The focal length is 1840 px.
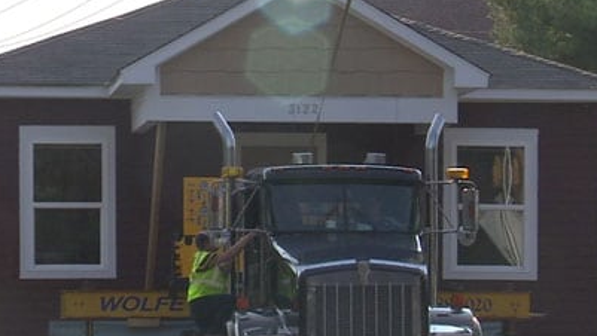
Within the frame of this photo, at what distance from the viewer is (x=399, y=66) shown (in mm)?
23326

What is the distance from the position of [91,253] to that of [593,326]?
268 inches

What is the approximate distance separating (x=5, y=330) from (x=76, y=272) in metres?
1.19

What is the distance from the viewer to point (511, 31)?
34.2 metres

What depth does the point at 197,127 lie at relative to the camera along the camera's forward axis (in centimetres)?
2458

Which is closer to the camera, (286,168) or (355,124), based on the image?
(286,168)

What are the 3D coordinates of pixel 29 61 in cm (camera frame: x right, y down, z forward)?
(-352, -139, 2412)

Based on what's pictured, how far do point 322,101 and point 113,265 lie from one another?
12.1 ft

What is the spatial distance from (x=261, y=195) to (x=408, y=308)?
2321mm

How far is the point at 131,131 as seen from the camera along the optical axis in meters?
23.9

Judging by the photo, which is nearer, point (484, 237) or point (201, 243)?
point (201, 243)

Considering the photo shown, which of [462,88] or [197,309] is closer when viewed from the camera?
[197,309]

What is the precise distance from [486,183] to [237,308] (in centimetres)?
711

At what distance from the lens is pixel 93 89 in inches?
934

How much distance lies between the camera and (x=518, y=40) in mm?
33503

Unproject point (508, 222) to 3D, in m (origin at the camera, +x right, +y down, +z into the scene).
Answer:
(2.84, 0.73, 24.94)

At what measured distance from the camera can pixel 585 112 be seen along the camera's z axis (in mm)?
25157

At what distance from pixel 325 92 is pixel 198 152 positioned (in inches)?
95.7

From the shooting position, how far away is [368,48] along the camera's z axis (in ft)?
76.6

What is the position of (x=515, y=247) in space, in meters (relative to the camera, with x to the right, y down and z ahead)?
(2.93, 1.08, 24.92)

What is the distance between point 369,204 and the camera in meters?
18.9
